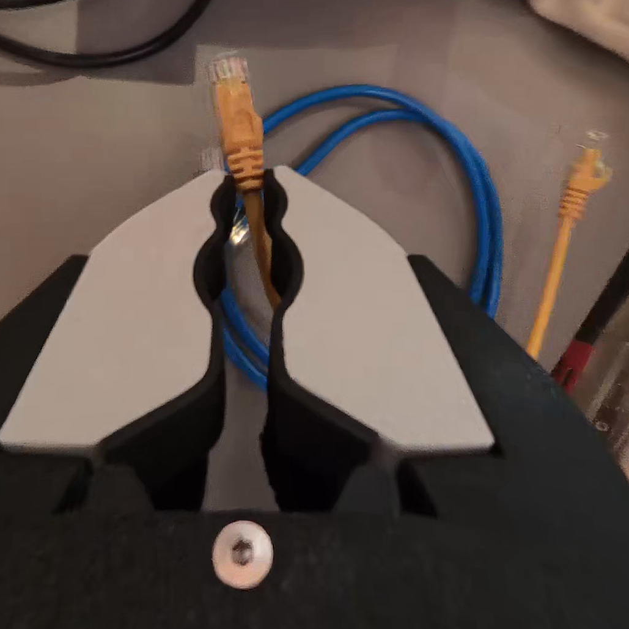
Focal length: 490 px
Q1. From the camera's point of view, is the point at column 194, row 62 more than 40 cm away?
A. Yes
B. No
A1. B.

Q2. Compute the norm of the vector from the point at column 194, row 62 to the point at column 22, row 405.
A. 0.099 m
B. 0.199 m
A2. B.

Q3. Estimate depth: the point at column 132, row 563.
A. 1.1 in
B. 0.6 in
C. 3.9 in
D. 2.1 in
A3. D.

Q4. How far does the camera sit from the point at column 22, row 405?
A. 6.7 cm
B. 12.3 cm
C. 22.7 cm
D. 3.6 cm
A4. A.

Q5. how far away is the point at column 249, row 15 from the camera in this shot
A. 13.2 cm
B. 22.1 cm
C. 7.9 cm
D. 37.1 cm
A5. B.

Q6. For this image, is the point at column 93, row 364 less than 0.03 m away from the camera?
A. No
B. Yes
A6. A.

